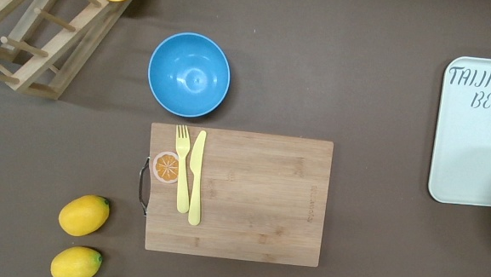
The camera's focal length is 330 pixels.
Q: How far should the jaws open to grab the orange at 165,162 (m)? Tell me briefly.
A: Measured across, the orange at 165,162 comes to 0.047 m.
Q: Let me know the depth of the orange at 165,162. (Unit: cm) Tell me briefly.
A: The distance between the lens and the orange at 165,162 is 59.5 cm.
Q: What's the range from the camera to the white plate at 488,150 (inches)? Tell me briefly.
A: The white plate at 488,150 has a depth from the camera of 23.9 in.
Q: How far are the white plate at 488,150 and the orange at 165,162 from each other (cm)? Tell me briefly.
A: Going straight from the white plate at 488,150 to the orange at 165,162 covers 59.6 cm.
